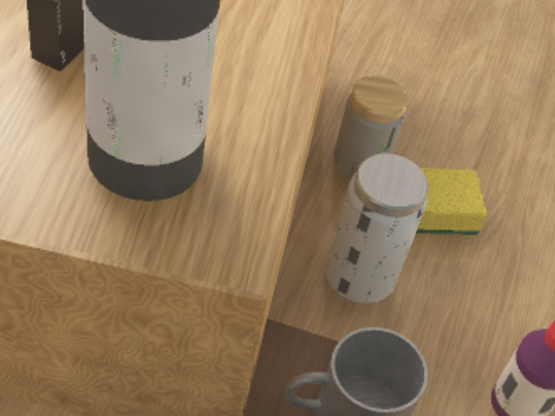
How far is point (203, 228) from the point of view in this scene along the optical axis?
2.461 feet

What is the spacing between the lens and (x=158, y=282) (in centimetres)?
72.1

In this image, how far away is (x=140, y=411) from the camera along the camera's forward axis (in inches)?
34.21

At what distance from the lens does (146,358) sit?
0.801 m

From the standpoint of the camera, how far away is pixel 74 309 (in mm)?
768

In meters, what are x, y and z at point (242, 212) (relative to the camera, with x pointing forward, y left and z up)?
(0.766, 0.027, -0.003)

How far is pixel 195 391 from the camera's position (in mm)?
826

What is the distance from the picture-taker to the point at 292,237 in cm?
105.9

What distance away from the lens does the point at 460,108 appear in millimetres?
1229

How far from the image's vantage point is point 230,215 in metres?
0.762
